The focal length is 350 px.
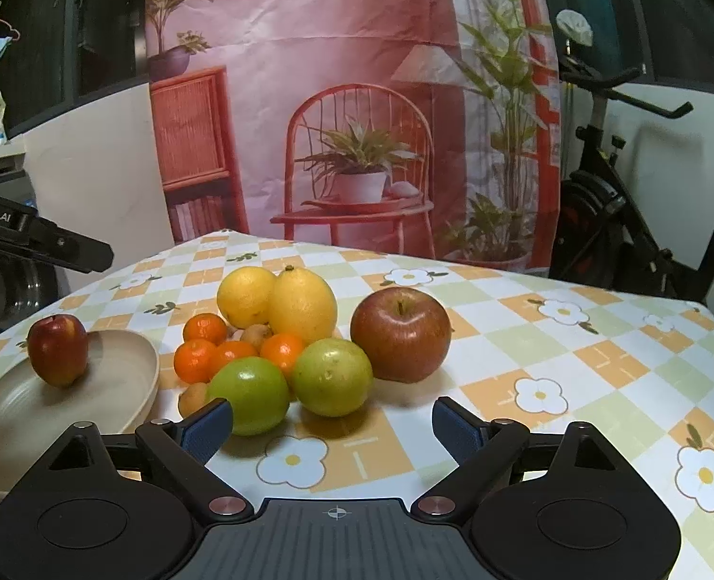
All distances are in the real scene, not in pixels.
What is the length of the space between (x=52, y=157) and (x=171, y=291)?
1.101m

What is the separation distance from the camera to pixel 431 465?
166 mm

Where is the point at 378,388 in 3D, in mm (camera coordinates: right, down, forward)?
(15, 64, 228)

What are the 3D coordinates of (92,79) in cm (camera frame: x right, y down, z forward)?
(-100.0, -85.8, 91.4)

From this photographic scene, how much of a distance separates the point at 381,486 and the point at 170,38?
100.5cm

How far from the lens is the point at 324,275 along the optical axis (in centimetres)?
42.3

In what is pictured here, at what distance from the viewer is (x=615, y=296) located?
0.337 metres

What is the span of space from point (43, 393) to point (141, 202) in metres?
1.029

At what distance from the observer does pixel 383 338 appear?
0.208 metres

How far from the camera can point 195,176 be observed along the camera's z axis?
0.801m

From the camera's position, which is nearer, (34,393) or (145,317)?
(34,393)

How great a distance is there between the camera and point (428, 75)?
2.745 ft

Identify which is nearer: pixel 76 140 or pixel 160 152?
pixel 160 152

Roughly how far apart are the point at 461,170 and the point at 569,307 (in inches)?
29.52

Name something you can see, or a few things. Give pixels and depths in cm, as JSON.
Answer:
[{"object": "checked tablecloth", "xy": [539, 347], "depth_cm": 25.8}, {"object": "plate", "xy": [63, 414], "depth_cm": 19.2}, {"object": "large red apple", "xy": [401, 334], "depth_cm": 20.6}]

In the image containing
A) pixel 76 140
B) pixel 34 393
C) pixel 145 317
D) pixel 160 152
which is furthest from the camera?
pixel 76 140

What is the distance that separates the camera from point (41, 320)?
0.210 meters

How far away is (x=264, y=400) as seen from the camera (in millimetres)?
177
